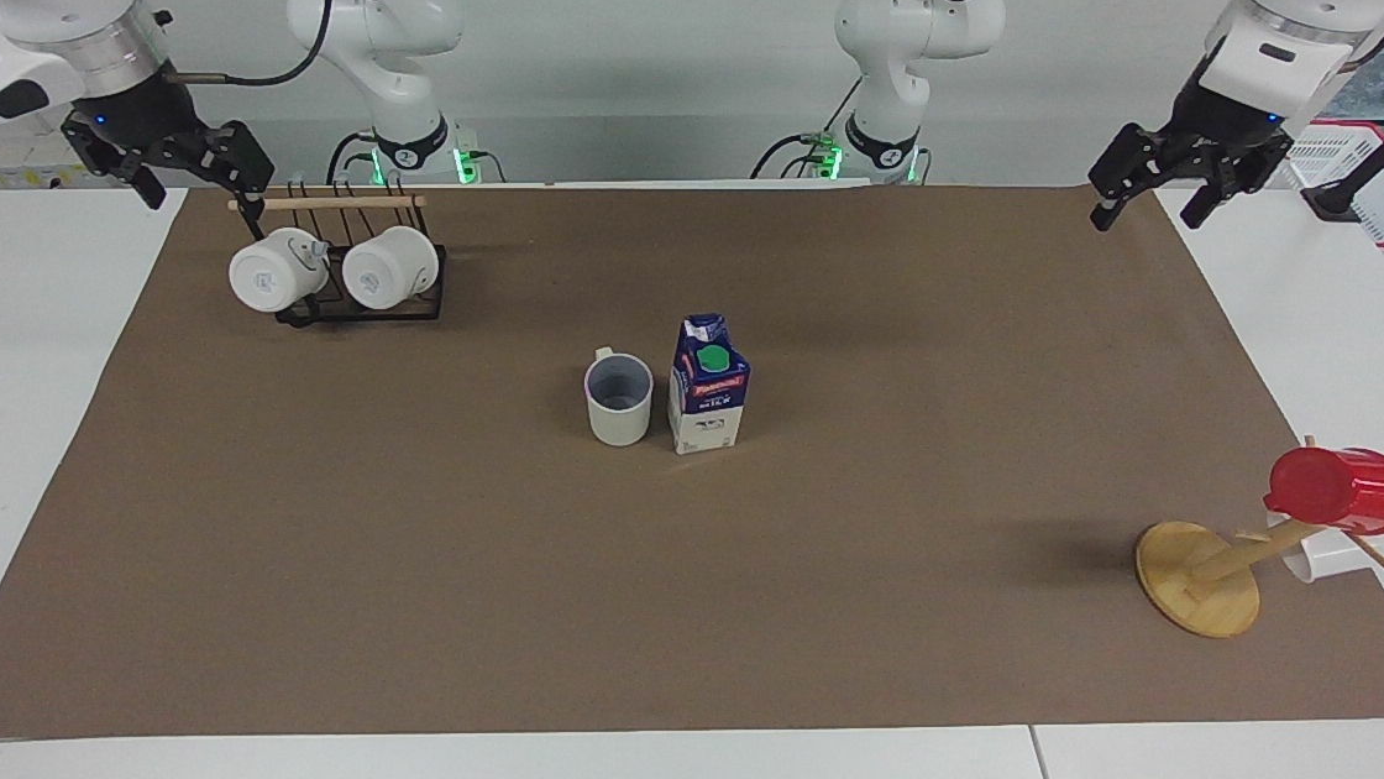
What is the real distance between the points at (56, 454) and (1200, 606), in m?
1.375
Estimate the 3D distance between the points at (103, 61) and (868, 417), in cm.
87.2
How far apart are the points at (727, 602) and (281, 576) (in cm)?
50.9
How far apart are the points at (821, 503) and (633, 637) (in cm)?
27.7
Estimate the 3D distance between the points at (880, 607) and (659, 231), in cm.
63.1
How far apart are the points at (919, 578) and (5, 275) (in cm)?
133.0
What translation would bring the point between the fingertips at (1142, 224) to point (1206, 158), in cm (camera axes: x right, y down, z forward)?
0.5, -4.4, -7.5
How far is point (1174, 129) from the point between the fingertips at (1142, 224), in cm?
11.5
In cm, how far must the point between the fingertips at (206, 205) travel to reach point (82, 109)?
15.5
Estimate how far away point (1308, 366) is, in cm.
107.3
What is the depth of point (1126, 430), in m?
0.998
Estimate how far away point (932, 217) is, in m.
1.214
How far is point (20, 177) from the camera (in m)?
1.845
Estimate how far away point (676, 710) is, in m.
0.791
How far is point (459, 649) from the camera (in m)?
0.824
